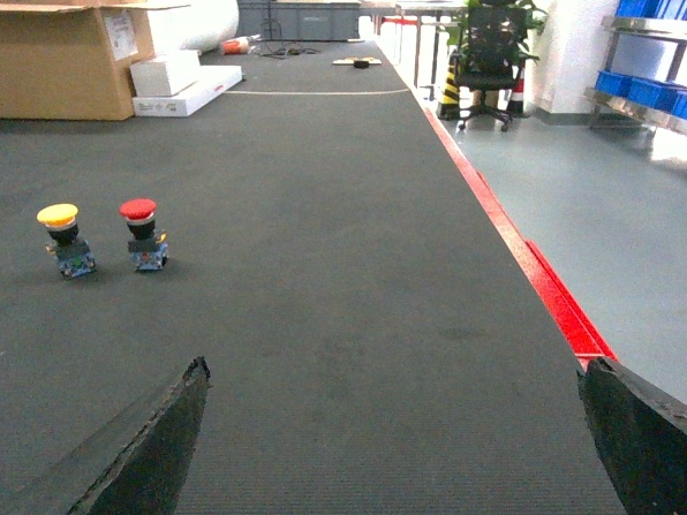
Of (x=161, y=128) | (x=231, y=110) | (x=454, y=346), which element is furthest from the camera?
(x=231, y=110)

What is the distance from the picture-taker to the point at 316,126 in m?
1.116

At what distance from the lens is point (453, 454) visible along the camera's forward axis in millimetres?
333

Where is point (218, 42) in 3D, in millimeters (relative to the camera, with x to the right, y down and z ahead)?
(-625, -1078, 2335)

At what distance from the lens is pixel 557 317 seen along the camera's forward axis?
0.476m

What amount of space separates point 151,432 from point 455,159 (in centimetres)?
90.6

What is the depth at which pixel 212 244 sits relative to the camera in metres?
0.602

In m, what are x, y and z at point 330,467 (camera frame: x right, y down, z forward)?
(-0.010, 0.148, 0.324)

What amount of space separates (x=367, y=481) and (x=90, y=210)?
592 millimetres

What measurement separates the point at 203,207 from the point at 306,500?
0.506 meters

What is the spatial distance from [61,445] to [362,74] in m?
1.712

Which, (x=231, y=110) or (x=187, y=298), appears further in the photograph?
(x=231, y=110)

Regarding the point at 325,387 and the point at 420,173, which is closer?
the point at 325,387

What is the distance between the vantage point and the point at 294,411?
36.5 centimetres

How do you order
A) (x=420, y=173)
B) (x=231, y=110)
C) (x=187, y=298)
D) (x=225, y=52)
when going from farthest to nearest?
1. (x=225, y=52)
2. (x=231, y=110)
3. (x=420, y=173)
4. (x=187, y=298)

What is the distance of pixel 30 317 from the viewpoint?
1.529 feet

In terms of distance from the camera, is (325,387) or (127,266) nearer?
(325,387)

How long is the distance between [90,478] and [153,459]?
0.013 m

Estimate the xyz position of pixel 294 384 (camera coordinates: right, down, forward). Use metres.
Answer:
(-0.041, 0.107, 0.389)

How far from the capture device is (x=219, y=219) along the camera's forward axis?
67.0 centimetres

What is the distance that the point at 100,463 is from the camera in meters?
0.068

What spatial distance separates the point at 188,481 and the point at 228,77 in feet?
4.603

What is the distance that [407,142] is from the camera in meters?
1.007
